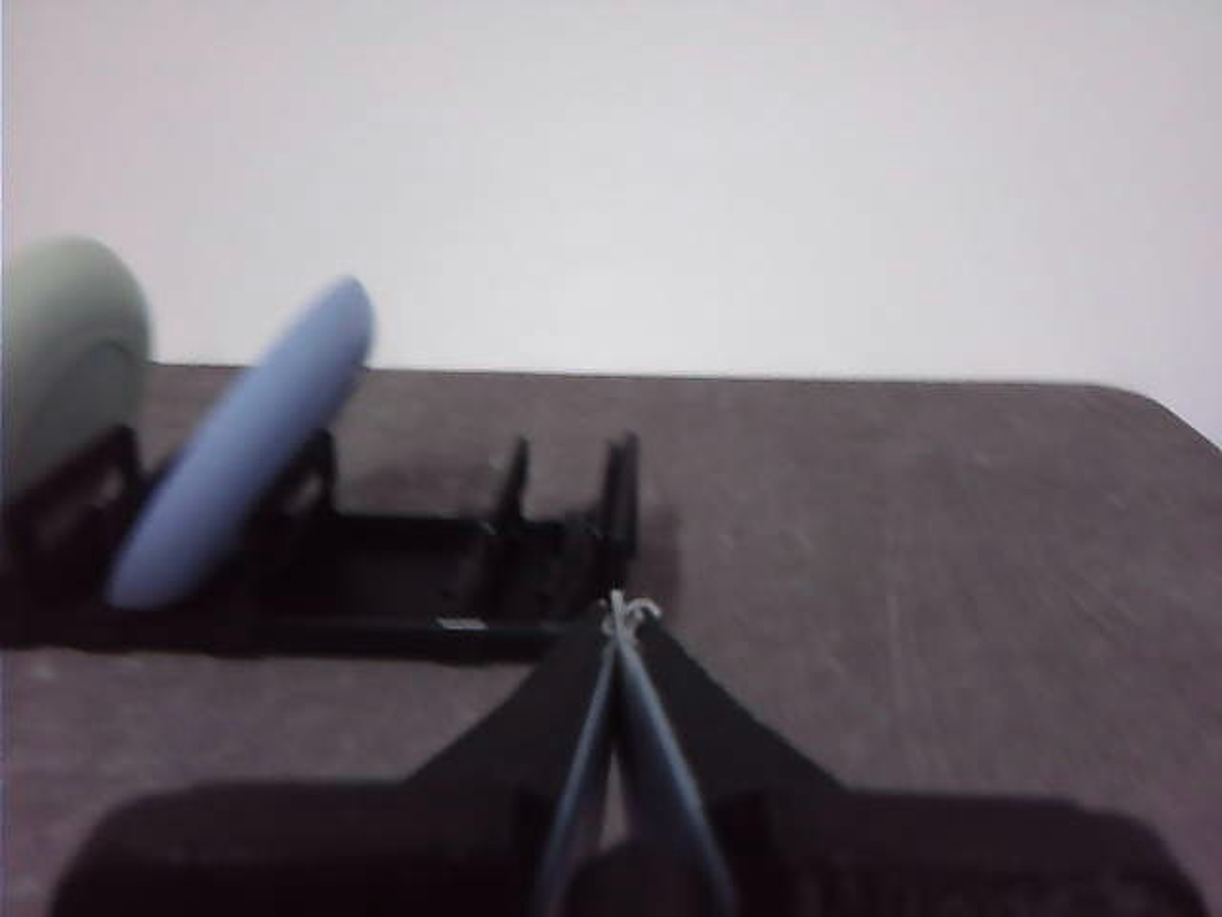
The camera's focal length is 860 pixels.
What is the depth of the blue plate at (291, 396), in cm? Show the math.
Real size ≈ 18.3 cm
Edge pixels: (124, 606), (364, 293)
Size in the image = sqrt((364 - 124)^2 + (606 - 293)^2) = 394 px
Depth = focal length * real size / size in the image = 860 * 18.3 / 394 = 39.9 cm
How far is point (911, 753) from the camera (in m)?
0.374
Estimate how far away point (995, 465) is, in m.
0.630
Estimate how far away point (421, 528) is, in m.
0.515
